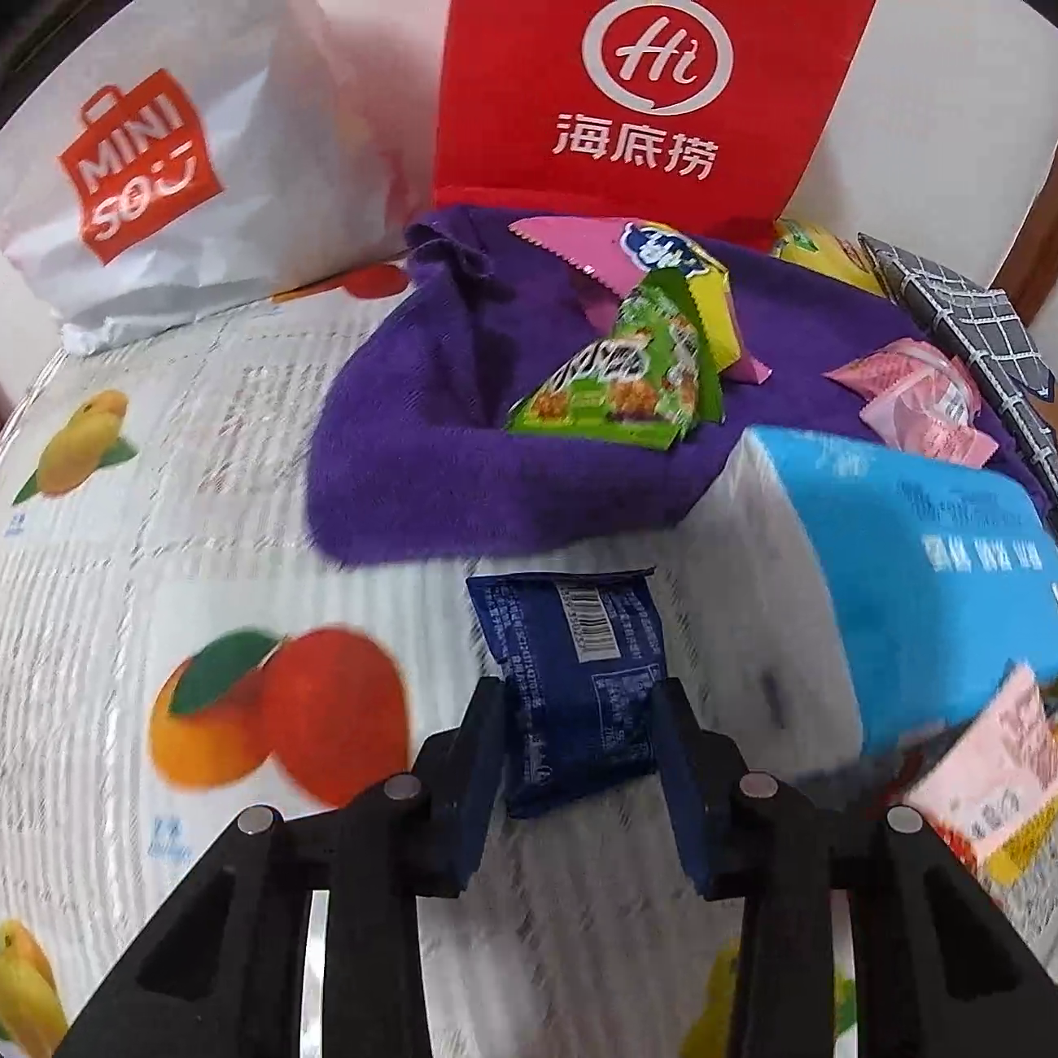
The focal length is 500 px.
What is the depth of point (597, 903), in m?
0.103
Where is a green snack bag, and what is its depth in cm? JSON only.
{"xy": [642, 383], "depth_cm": 13.9}
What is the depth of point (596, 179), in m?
0.226
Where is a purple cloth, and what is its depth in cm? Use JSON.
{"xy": [416, 468], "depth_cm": 12.6}
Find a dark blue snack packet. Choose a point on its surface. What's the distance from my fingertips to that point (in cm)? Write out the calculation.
Where the fingertips would meet: pixel (576, 695), depth ≈ 13.1 cm
Dark blue snack packet: pixel (574, 644), depth ≈ 11.9 cm
Forward = object depth - fingertip depth = 11.9 - 13.1 = -1.2 cm
Right of the fingertips ≈ 0.0 cm
Down from the fingertips ≈ -1.6 cm
Total distance = √(forward² + right² + down²) = √((-1.2)² + 0.0² + (-1.6)²) = 2.0 cm
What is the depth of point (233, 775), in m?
0.100
